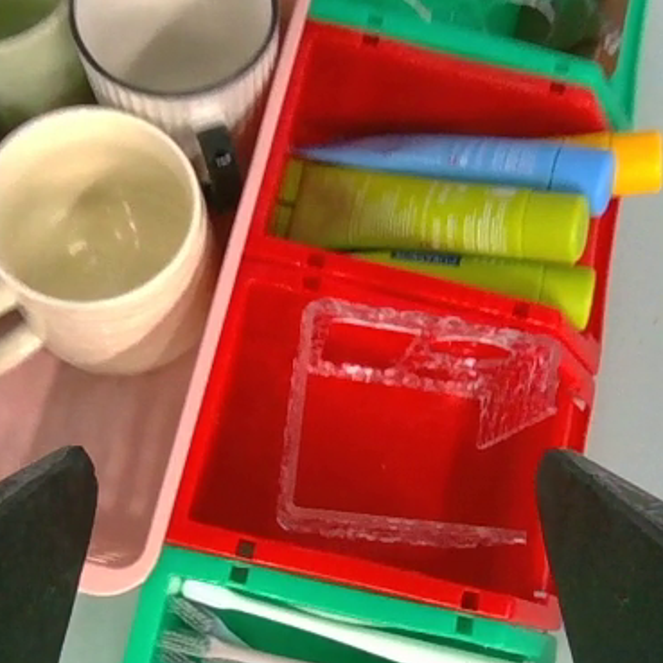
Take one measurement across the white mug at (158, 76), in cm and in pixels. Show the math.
True size ~ 7.6 cm
Edge pixels: (87, 76), (270, 76)
Size in pixels = 270 - 87 = 183 px
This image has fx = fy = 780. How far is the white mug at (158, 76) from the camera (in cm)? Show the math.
Distance = focal length * true size / size in pixels = 780 * 7.6 / 183 = 32.4 cm
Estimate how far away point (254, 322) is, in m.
0.356
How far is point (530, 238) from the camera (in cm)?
32.7
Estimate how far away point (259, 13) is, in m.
0.335
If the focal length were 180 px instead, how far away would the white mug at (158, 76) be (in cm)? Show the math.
Distance = focal length * true size / size in pixels = 180 * 7.6 / 183 = 7.5 cm
